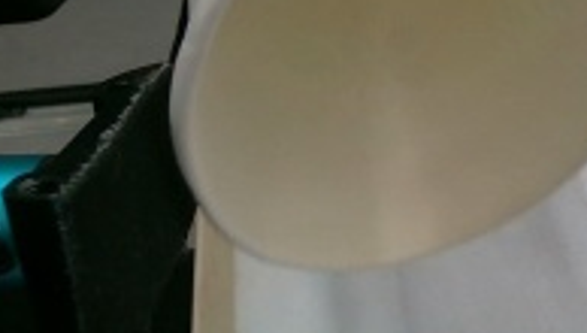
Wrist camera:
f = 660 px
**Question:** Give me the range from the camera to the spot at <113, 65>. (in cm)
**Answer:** 168

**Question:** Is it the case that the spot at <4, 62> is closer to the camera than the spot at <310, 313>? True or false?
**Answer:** false

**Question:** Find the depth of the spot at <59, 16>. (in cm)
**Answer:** 194

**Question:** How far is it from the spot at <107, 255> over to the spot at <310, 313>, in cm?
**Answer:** 16

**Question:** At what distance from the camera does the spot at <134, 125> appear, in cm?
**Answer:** 9

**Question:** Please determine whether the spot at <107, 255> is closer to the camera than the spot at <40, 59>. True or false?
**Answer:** true

